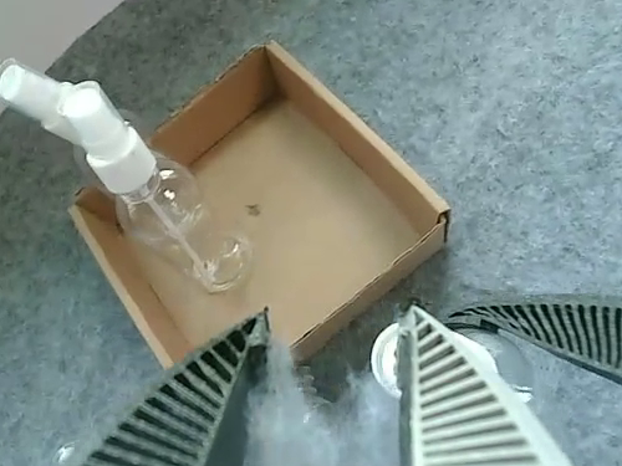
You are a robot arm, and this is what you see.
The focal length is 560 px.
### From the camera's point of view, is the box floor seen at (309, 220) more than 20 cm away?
Yes

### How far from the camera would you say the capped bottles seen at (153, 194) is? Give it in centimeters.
23.3

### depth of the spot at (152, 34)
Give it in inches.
16.0

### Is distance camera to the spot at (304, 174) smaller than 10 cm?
No

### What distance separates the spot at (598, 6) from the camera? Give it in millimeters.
331

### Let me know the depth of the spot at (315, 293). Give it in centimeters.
30.6

